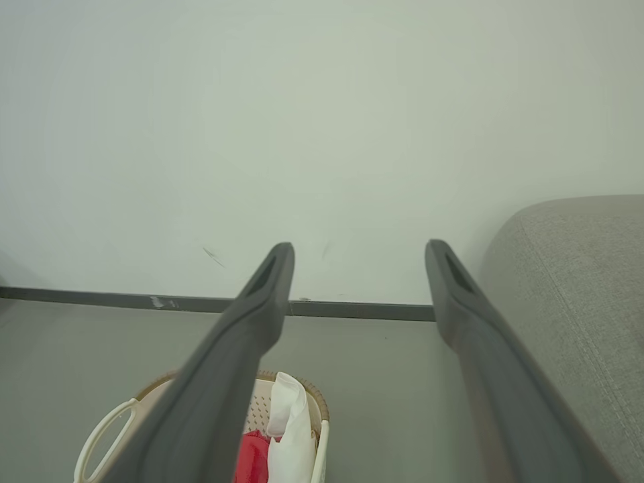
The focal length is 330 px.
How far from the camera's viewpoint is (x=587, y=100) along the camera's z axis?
1.359 ft

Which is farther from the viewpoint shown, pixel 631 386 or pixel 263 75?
pixel 263 75

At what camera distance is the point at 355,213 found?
600 millimetres

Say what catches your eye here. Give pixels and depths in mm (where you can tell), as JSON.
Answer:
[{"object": "white garment", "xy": [288, 416], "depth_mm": 459}, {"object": "basket", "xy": [108, 428]}]

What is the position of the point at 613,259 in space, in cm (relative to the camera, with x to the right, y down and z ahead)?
(29.0, 1.8, 30.6)

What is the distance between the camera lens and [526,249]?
38.8 centimetres

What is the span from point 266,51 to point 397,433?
63.1cm

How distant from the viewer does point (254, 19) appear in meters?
0.460

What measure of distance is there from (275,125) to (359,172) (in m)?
0.157

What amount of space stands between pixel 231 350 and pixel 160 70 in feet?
1.951

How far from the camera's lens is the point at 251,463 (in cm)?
44.4

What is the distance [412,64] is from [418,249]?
0.314 metres

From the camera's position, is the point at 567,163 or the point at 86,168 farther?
the point at 86,168

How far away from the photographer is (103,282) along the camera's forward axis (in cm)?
88.1

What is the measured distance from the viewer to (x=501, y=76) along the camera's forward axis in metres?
0.426

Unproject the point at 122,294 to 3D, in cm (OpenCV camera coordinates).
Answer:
(-52.0, 13.9, 89.3)

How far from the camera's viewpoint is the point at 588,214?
381 mm

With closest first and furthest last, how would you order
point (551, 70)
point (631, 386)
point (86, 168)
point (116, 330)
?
1. point (631, 386)
2. point (551, 70)
3. point (86, 168)
4. point (116, 330)
